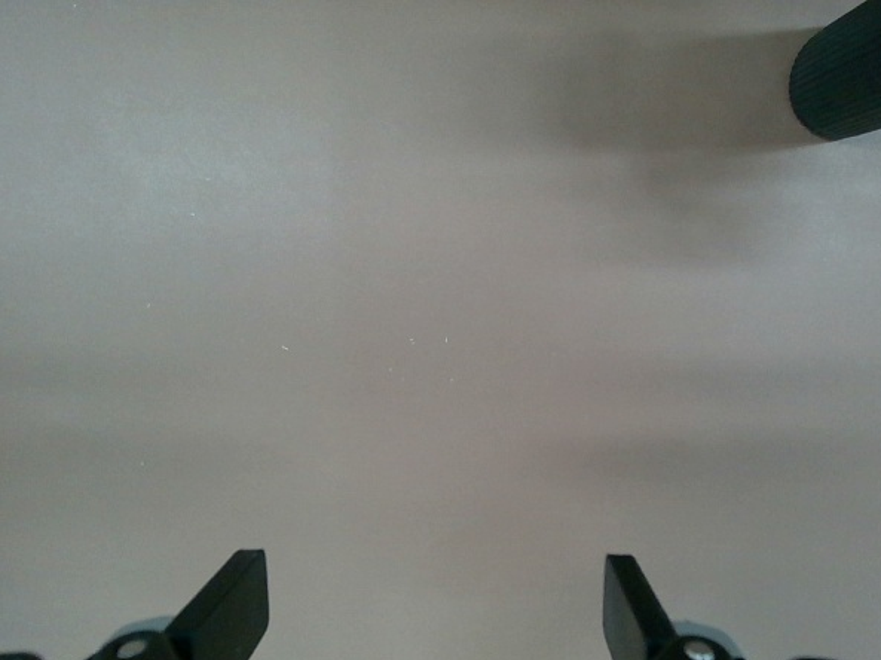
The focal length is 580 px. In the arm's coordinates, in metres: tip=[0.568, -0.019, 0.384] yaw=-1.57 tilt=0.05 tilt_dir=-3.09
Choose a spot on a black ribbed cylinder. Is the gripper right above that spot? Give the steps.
Black ribbed cylinder: at (872, 73)
Going straight down, the gripper lands at: (462, 354)
Offset right in the picture ≈ 0.286 m
Offset up in the picture ≈ 0.209 m
Picture right, in the arm's axes = (cos(yaw), sin(yaw)) = (cos(-1.57), sin(-1.57)) = (0.001, -1.000)
Picture up, in the arm's axes = (-sin(yaw), cos(yaw)) = (1.000, 0.001)
Move = offset right · picture right + offset up · picture up = 0.286 · (0.001, -1.000) + 0.209 · (1.000, 0.001) = (0.209, -0.286) m
Goal = tip + move = (0.568, -0.019) + (0.209, -0.286) = (0.777, -0.305) m
Length of the move = √(0.209² + (-0.286)²) = 0.354 m
Lined up (within 0.02 m)? 0.354 ≥ 0.02, so no
